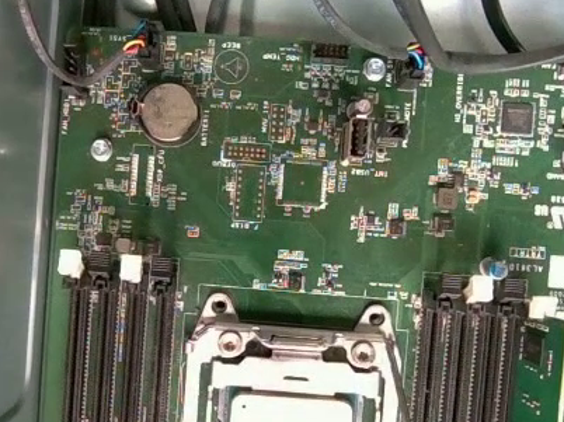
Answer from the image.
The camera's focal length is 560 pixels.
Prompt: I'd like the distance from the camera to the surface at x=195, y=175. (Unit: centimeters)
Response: 19.7 centimeters

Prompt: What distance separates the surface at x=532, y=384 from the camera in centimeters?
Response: 18.3 centimeters

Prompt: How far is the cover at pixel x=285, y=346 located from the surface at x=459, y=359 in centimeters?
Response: 6.1 centimeters

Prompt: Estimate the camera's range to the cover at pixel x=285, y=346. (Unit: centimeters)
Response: 19.0 centimeters

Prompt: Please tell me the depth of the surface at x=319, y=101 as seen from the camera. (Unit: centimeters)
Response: 20.1 centimeters

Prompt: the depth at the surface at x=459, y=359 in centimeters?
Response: 19.6 centimeters

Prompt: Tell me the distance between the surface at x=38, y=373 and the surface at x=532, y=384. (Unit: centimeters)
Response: 16.9 centimeters

